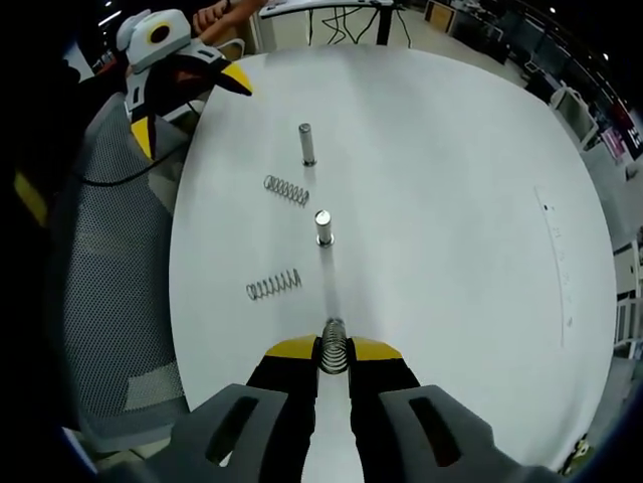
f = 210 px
- Answer this for the image: pixel 235,100 closer to the camera than pixel 210,367?
- nope
- Answer this for the image: pixel 378,91 closer to the camera than pixel 175,373?
- nope
- Looking at this photo, what's the depth of pixel 471,389?
- 160 millimeters
- Could you estimate how far pixel 338,307 is from the camera?
- 193 millimeters
- Depth of pixel 420,303 from the viewer?
- 192 millimeters
